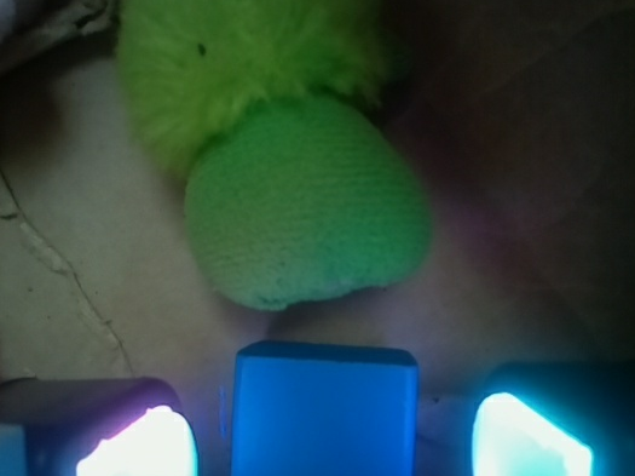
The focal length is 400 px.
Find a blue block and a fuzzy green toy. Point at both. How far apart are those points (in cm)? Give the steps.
Blue block: pixel (323, 413), depth ≈ 6.8 cm
Fuzzy green toy: pixel (248, 63), depth ≈ 6.1 cm
Difference across the image ≈ 5.8 cm
Depth difference = 6.8 - 6.1 = 0.7 cm
Distance = sqrt(difference across the image^2 + depth difference^2) = sqrt(5.8^2 + 0.7^2) = 5.8 cm
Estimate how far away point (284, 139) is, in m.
0.06
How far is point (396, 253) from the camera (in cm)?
6.6
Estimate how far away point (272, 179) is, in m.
0.06
